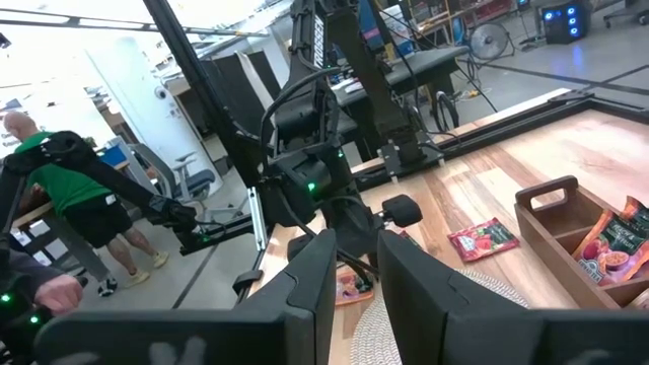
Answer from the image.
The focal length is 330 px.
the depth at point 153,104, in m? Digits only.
3.76

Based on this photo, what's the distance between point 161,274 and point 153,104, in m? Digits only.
1.99

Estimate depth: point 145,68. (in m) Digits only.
3.72

